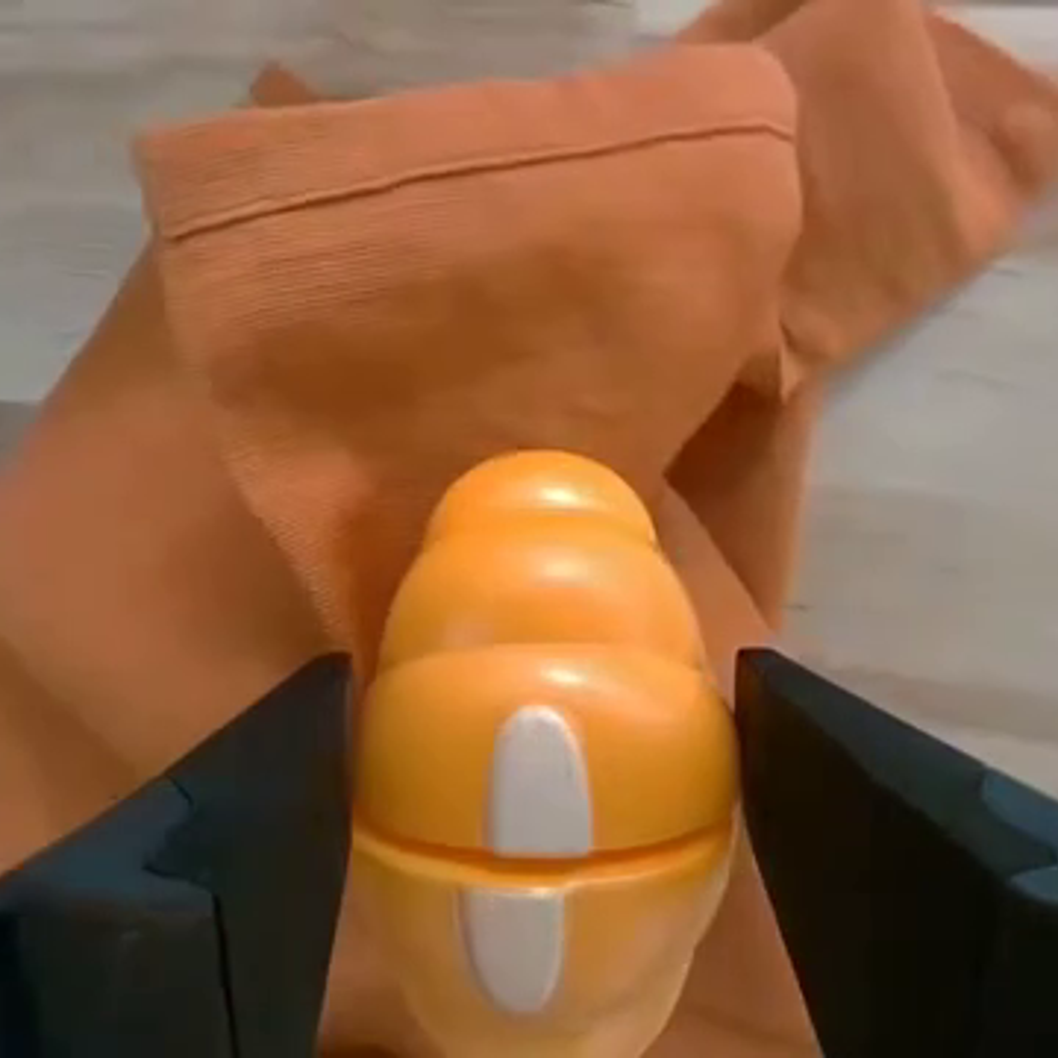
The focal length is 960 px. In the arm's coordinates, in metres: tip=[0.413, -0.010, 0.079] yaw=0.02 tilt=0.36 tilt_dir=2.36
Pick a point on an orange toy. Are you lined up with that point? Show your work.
Orange toy: at (548, 783)
Spot straight below the gripper: (560, 691)
Offset right in the image ≈ 0.002 m
Offset up in the image ≈ -0.003 m
Image right, in the arm's axes = (cos(yaw), sin(yaw)) = (cos(0.02), sin(0.02)) = (1.000, 0.020)
Image up, in the arm's axes = (-sin(yaw), cos(yaw)) = (-0.020, 1.000)
Move = offset right * image right + offset up * image up = 0.002 * (1.000, 0.020) + (-0.003) * (-0.020, 1.000) = (0.002, -0.003) m
Goal = tip + move = (0.413, -0.010) + (0.002, -0.003) = (0.415, -0.013) m
Length of the move = sqrt(0.002^2 + (-0.003)^2) = 0.004 m
Lined up (within 0.02 m)? 0.004 < 0.02, so yes
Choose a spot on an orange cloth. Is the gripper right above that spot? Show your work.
Orange cloth: at (574, 263)
Spot straight below the gripper: (560, 691)
Offset right in the image ≈ -0.004 m
Offset up in the image ≈ 0.052 m
Image right, in the arm's axes = (cos(yaw), sin(yaw)) = (cos(0.02), sin(0.02)) = (1.000, 0.020)
Image up, in the arm's axes = (-sin(yaw), cos(yaw)) = (-0.020, 1.000)
Move = offset right * image right + offset up * image up = -0.004 * (1.000, 0.020) + 0.052 * (-0.020, 1.000) = (-0.005, 0.052) m
Goal = tip + move = (0.413, -0.010) + (-0.005, 0.052) = (0.408, 0.042) m
Length of the move = sqrt((-0.005)^2 + 0.052^2) = 0.052 m
Lined up (within 0.02 m)? 0.052 >= 0.02, so no
